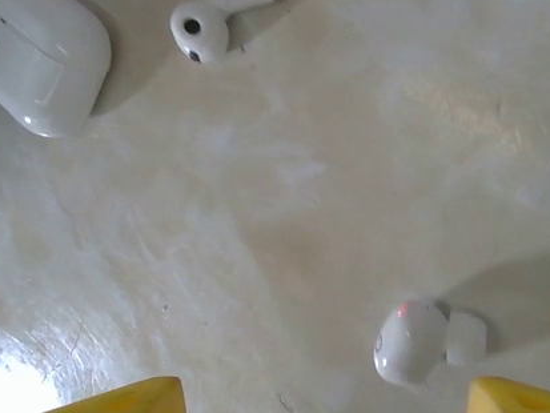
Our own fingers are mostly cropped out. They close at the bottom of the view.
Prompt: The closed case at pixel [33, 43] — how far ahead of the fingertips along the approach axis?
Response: 95 millimeters

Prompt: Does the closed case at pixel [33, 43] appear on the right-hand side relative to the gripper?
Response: no

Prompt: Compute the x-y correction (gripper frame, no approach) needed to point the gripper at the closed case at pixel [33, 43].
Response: left: 88 millimeters and up: 48 millimeters

